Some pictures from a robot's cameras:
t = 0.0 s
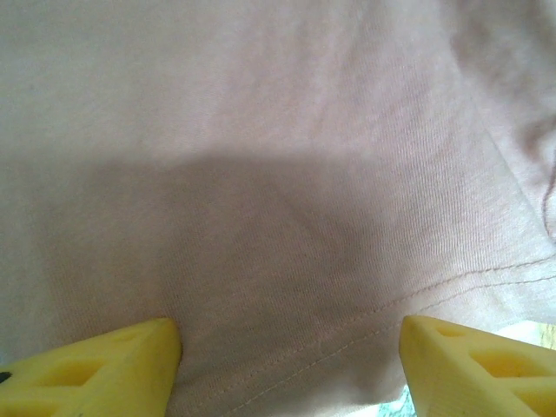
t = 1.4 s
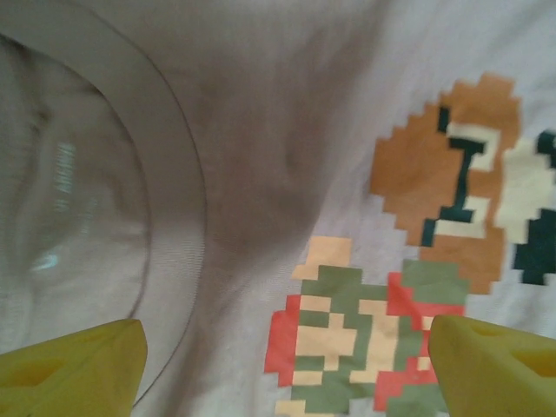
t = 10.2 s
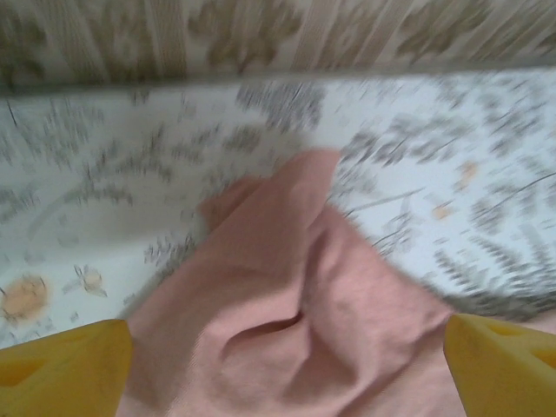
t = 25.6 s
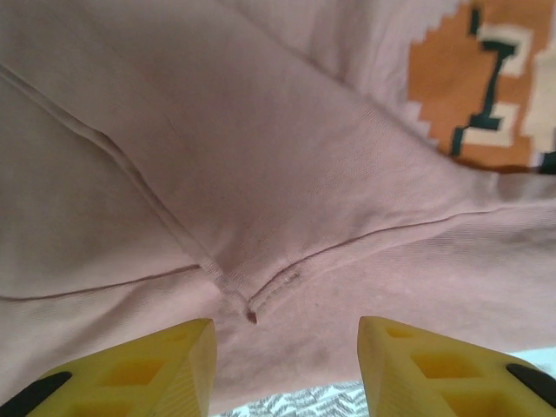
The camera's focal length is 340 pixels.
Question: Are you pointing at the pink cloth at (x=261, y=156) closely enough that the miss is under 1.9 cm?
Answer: No.

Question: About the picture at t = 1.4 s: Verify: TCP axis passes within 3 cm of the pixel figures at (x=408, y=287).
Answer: No.

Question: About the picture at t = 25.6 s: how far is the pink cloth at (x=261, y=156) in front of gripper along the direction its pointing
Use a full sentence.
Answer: For the fingertips to be even with the pink cloth at (x=261, y=156), the arm must advance 6.8 cm.

